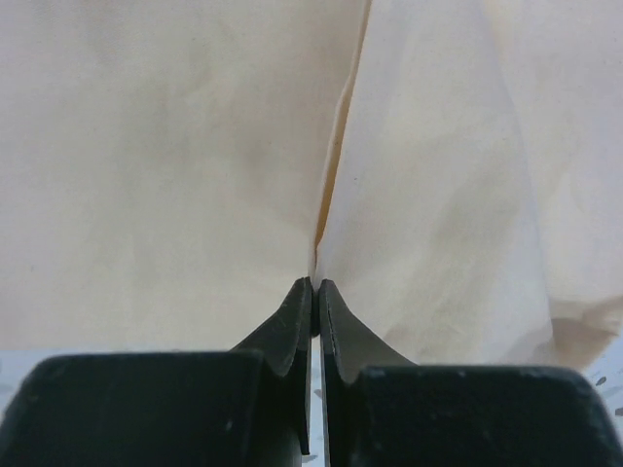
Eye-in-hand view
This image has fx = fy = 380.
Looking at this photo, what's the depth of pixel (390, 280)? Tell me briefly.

9.7 in or so.

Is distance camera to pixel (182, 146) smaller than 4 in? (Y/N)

N.

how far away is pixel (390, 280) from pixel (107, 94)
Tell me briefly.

They're about 7.6 in apart.

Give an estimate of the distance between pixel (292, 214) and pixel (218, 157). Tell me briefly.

Straight line: 2.2 in.

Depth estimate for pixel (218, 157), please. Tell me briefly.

Its depth is about 8.5 in.

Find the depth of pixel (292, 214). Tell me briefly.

Roughly 9.3 in from the viewpoint.

